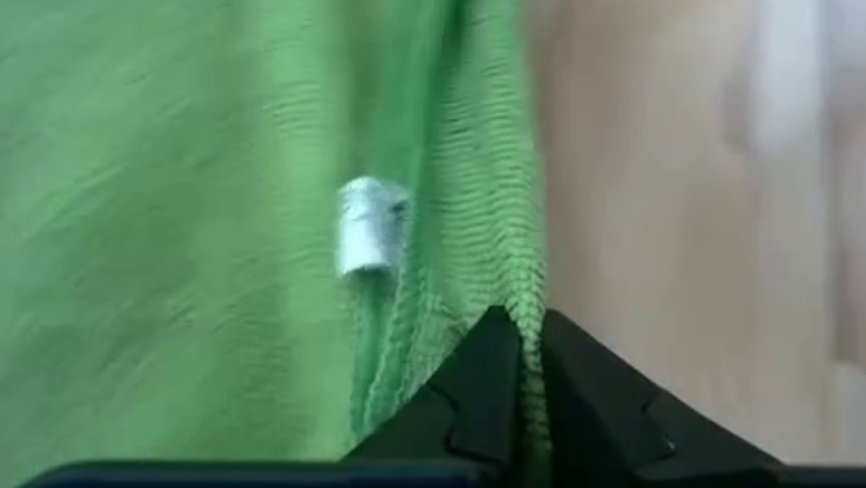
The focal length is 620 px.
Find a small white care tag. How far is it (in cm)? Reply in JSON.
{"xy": [371, 198], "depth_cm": 11.8}
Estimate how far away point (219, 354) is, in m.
0.11
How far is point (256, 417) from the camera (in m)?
0.11
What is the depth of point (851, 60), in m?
0.27
